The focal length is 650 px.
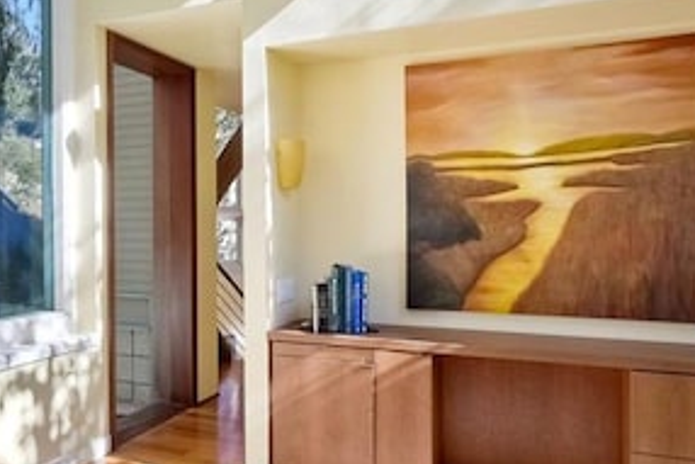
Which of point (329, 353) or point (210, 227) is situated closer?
point (329, 353)

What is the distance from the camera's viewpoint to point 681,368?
268cm

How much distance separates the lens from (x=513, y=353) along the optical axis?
2818 mm

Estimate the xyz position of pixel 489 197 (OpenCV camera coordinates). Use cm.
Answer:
(63, -16, 326)

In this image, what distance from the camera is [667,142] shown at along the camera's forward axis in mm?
3067

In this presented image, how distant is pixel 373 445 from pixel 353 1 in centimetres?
200

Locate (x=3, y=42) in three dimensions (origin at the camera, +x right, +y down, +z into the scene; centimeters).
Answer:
(-175, -97, 302)

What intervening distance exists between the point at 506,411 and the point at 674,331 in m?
0.79

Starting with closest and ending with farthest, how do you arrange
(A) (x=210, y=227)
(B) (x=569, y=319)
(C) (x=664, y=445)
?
(C) (x=664, y=445) < (B) (x=569, y=319) < (A) (x=210, y=227)

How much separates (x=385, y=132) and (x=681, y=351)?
1.59m

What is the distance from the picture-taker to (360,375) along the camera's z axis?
3.00 meters

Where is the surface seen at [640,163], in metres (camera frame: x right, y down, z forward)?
(1.21, -0.29, 3.09)

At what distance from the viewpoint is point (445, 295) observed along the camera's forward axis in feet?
10.9

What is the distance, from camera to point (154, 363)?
178 inches

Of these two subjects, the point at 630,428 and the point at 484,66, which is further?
the point at 484,66

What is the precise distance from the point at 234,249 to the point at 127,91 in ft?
7.47

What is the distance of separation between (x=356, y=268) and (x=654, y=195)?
52.3 inches

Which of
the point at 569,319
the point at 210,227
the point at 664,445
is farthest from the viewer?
the point at 210,227

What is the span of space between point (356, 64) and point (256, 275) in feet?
4.06

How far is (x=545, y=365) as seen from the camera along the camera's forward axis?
326cm

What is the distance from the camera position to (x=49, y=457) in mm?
3028

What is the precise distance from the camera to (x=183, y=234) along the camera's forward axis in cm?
439

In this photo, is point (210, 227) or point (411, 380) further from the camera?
point (210, 227)
